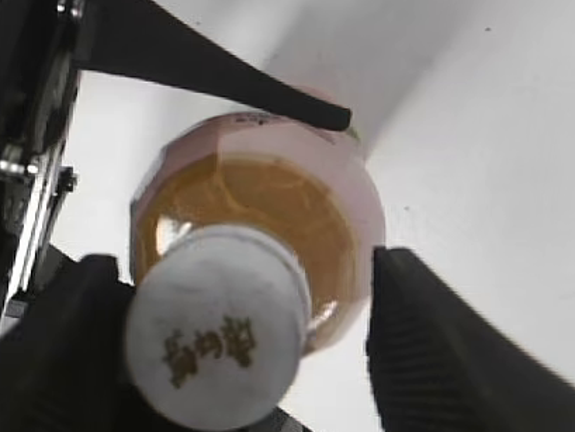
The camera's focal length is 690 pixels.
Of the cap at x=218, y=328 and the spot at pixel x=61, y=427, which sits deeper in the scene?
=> the cap at x=218, y=328
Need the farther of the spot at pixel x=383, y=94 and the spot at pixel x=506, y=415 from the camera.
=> the spot at pixel x=383, y=94
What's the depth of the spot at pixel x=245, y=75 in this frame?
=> 0.169 m
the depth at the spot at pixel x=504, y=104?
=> 0.310 m
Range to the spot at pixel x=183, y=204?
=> 0.150 m
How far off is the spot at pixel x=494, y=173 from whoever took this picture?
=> 0.319 m
